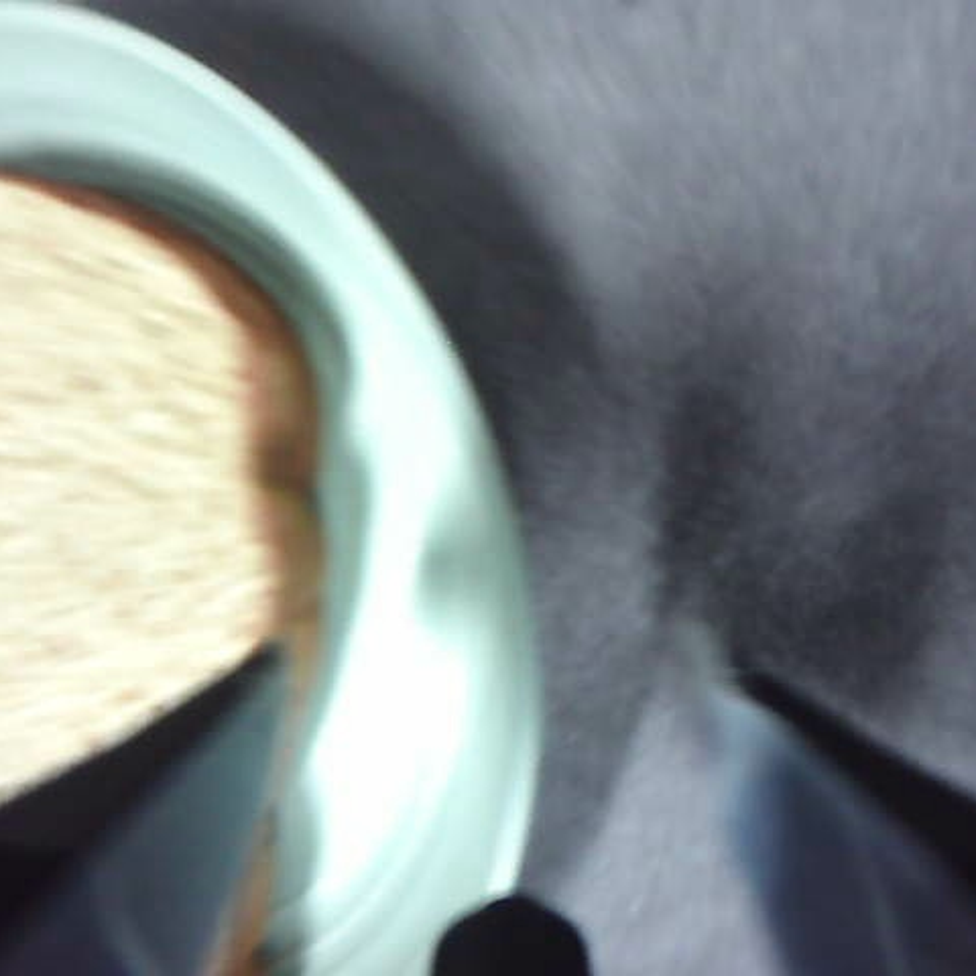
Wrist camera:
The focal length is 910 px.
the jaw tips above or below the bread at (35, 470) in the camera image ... below
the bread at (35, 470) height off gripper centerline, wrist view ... up: 0.019 metres
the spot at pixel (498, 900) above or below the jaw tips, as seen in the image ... below
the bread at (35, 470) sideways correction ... left: 0.077 metres
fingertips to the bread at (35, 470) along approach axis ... 0.031 metres
